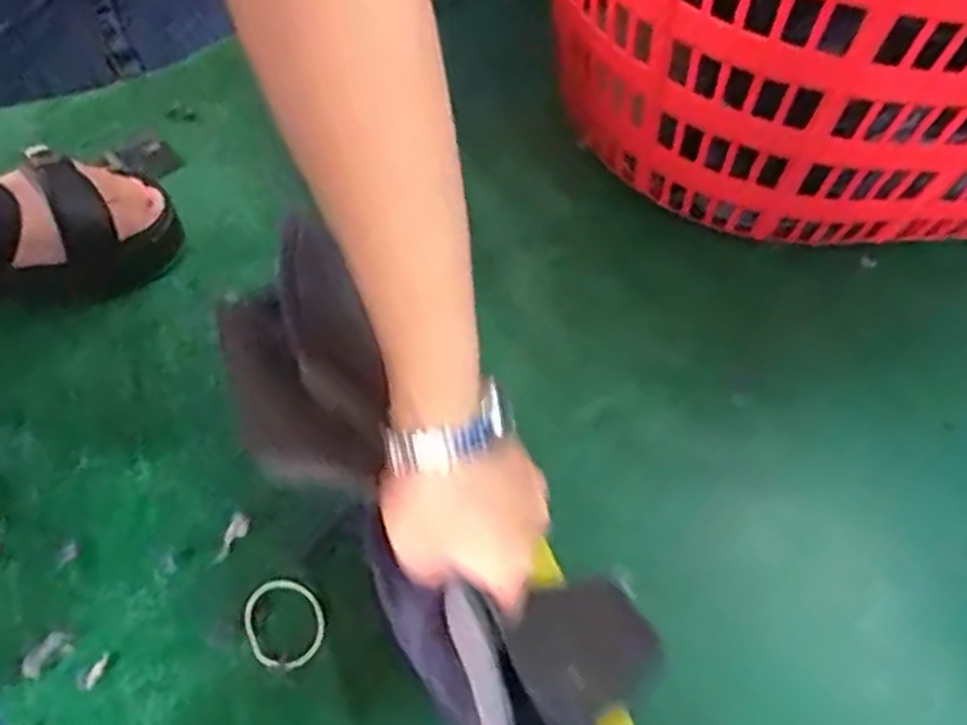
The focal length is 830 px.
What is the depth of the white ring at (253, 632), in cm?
44.5
